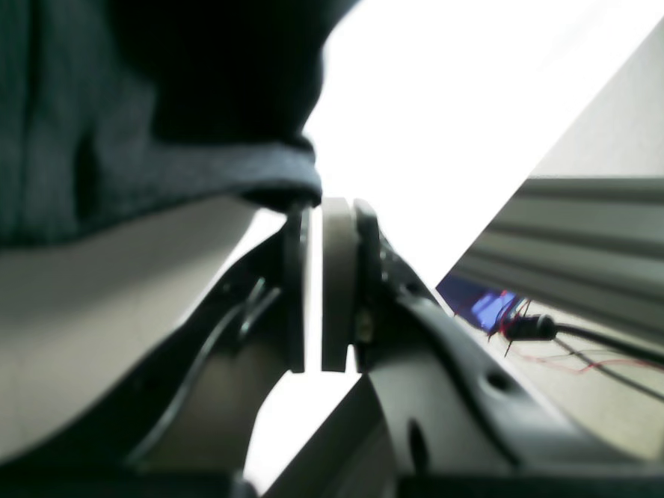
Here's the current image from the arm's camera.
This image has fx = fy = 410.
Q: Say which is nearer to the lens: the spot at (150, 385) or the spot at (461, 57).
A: The spot at (150, 385) is closer.
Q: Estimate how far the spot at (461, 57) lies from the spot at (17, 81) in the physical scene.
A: I get 5.3 in.
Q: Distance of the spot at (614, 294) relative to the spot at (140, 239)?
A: Roughly 8.0 in in a straight line.
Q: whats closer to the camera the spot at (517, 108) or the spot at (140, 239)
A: Pretty sure it's the spot at (140, 239).
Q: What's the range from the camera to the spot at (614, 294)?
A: 7.5 in or so.
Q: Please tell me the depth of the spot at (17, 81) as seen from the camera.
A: Roughly 3.8 in.
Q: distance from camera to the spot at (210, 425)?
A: It's 2.7 in away.
